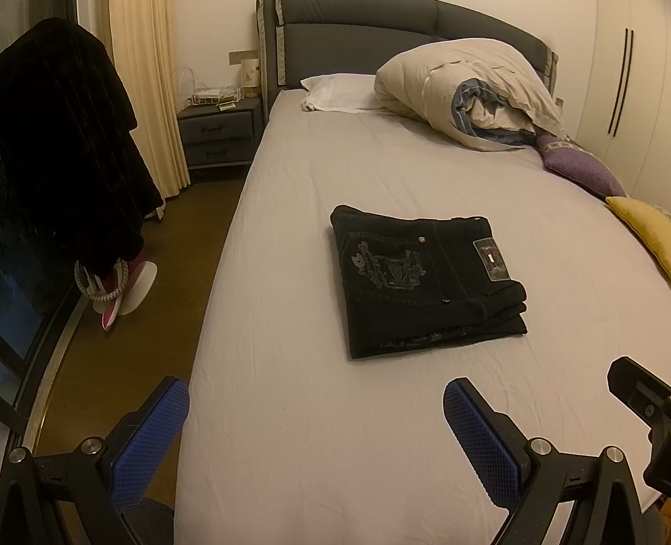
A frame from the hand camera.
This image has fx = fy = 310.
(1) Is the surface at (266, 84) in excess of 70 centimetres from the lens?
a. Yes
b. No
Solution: a
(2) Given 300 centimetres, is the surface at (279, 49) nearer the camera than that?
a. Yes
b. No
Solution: a
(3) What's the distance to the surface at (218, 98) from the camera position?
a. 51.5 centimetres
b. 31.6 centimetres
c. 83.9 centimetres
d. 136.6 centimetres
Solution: d
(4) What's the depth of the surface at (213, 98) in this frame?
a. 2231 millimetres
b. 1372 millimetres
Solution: b
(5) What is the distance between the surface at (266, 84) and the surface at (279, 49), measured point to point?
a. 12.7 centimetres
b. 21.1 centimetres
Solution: b
